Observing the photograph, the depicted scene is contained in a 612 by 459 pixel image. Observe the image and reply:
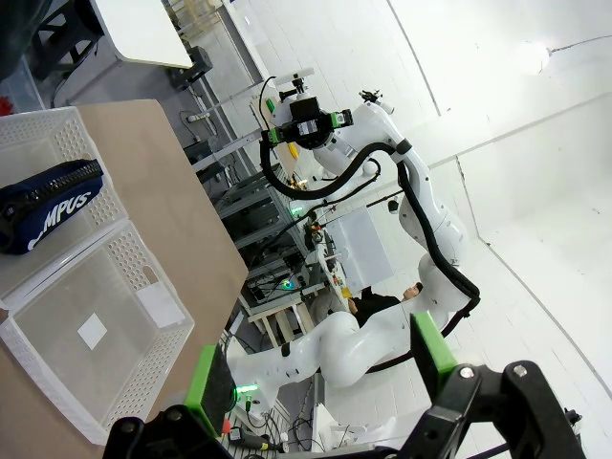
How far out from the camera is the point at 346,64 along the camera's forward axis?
3150 millimetres

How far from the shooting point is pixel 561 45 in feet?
8.73

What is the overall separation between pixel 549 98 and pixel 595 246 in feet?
5.74

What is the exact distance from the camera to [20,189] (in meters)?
0.30

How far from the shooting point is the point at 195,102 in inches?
138.24

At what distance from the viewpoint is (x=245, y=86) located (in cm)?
339.7

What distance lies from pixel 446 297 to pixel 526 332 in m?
1.81

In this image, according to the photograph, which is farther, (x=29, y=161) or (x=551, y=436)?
(x=29, y=161)

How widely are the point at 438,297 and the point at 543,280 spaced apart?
2284mm

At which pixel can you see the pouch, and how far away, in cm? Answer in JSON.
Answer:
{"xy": [48, 206], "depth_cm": 33.6}

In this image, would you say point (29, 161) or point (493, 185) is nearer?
point (29, 161)

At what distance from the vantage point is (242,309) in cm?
280.2

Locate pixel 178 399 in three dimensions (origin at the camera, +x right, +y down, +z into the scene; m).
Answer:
(-0.227, 0.288, 0.537)

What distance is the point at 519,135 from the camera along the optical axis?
314.7 cm

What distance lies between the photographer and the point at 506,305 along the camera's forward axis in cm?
234.7

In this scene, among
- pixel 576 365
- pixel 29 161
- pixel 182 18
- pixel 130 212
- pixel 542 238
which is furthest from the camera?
pixel 182 18

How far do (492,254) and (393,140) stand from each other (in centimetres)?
301.9

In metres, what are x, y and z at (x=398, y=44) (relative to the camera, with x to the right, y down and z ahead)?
(0.905, -1.899, 3.007)
